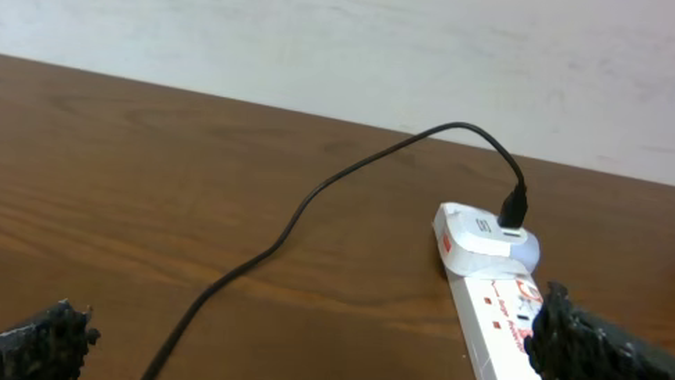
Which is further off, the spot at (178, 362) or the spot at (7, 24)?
the spot at (7, 24)

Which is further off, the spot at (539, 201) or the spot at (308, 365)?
the spot at (539, 201)

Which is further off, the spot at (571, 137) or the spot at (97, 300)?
the spot at (571, 137)

